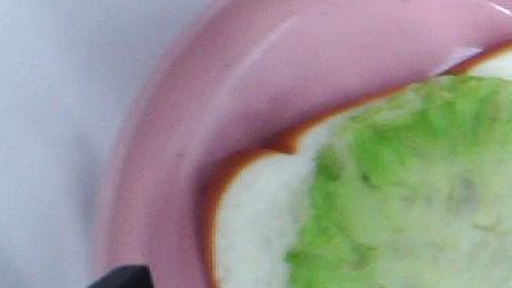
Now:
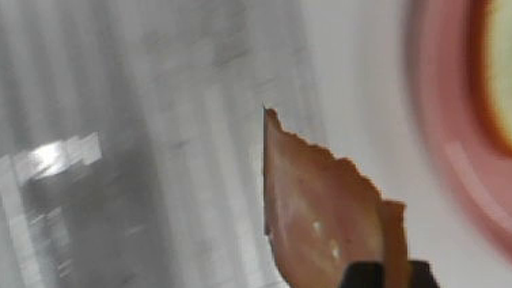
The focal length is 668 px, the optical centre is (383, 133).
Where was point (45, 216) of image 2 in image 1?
out of view
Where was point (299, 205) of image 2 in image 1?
out of view
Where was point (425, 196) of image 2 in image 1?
out of view
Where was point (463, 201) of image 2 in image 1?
out of view
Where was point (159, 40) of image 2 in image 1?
out of view
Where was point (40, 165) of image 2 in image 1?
out of view
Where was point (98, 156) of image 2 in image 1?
out of view
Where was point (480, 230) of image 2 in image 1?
out of view
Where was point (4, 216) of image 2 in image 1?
out of view
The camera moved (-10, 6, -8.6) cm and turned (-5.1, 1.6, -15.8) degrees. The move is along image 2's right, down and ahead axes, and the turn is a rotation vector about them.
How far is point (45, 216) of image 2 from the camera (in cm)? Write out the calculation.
Match in image 1: out of view, so can't triangulate
Depth by eye: about 24.4 cm
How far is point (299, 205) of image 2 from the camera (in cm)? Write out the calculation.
Match in image 1: out of view, so can't triangulate
Depth by eye: about 16.1 cm
